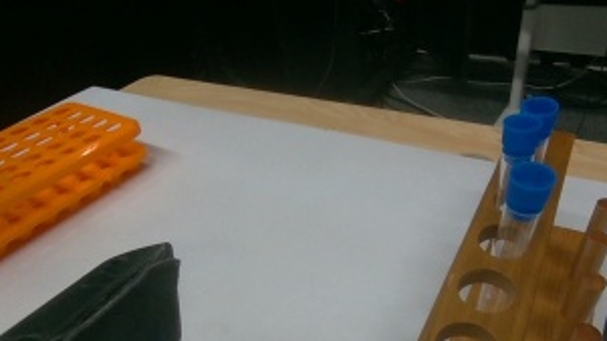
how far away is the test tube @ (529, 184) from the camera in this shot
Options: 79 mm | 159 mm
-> 159 mm
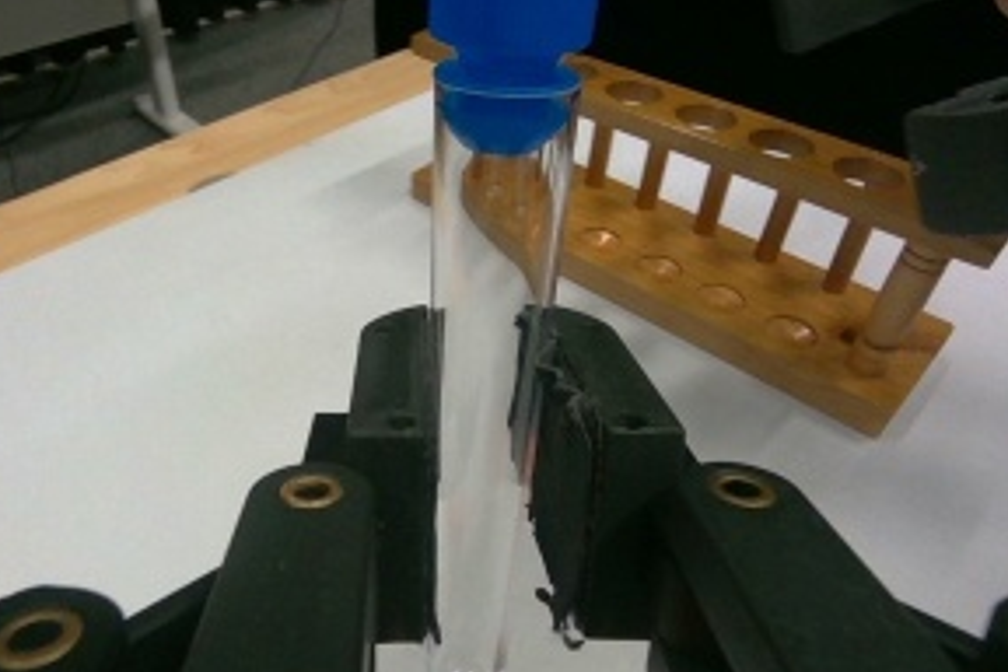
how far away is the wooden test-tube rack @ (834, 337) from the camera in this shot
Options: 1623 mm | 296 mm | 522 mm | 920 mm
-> 296 mm
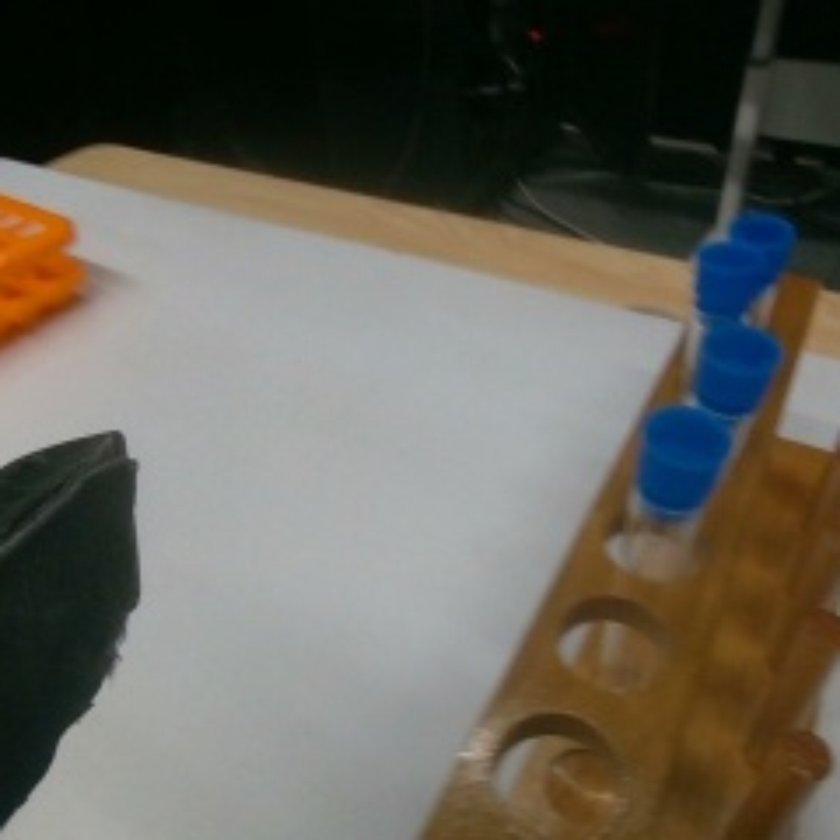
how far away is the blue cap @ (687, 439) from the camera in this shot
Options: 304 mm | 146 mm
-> 146 mm
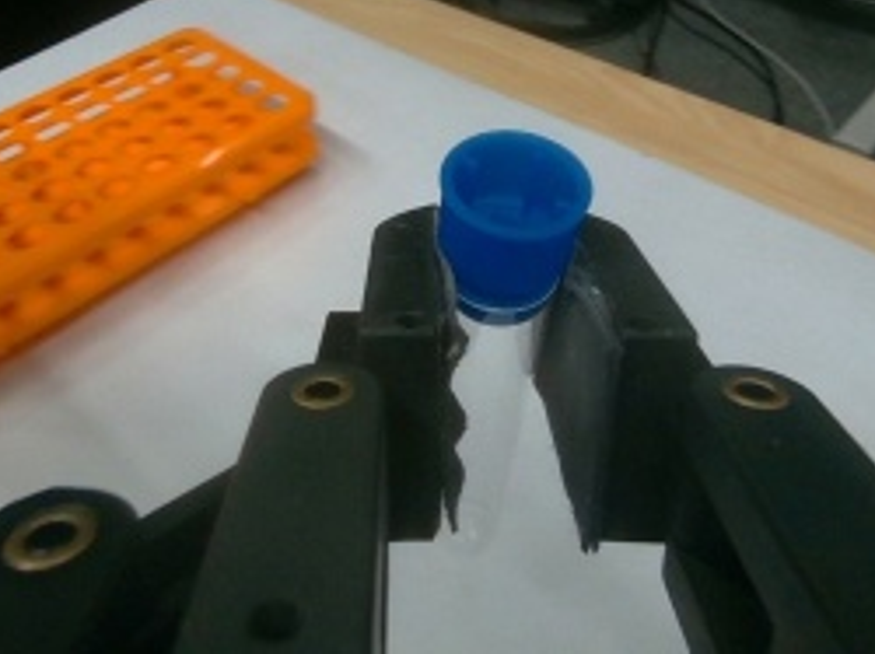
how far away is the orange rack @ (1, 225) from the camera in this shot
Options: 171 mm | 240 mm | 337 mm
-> 337 mm
